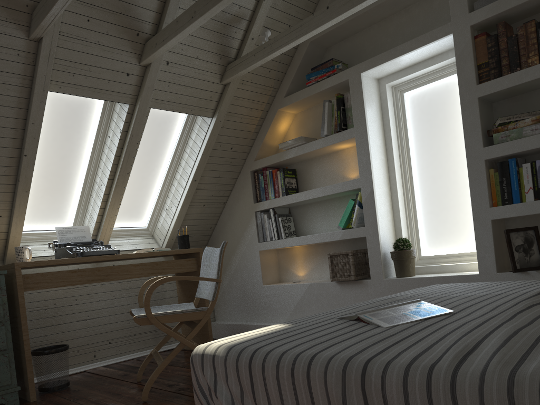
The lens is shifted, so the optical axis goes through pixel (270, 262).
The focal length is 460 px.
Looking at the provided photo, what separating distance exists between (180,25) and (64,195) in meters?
1.56

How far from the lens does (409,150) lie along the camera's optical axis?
310cm

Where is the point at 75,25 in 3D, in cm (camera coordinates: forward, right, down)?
(237, -99, -121)

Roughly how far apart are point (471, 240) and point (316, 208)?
1.16 m

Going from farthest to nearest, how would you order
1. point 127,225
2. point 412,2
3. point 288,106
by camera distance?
point 127,225, point 288,106, point 412,2

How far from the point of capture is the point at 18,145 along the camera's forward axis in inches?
103

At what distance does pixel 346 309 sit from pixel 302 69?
7.73ft

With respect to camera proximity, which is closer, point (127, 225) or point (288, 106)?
point (288, 106)

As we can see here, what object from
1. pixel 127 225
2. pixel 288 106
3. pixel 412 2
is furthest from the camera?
pixel 127 225

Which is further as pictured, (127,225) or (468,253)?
(127,225)

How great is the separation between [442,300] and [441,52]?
1931 millimetres

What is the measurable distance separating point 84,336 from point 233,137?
1858 mm

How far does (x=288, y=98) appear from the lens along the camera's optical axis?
3.41m

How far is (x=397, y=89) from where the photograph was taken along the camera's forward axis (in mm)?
3101

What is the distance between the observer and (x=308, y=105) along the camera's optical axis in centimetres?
347

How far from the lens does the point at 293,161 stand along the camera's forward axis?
357 cm

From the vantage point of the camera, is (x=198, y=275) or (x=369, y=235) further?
(x=198, y=275)

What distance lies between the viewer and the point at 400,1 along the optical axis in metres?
2.83

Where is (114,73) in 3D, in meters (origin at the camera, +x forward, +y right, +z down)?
(2.66, -0.89, -1.09)

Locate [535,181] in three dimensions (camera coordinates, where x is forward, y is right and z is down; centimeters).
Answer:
(234, 134, -41)

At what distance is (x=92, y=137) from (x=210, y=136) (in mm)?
803

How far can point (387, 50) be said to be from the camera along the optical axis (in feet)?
9.23

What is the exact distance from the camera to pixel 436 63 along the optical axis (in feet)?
9.22
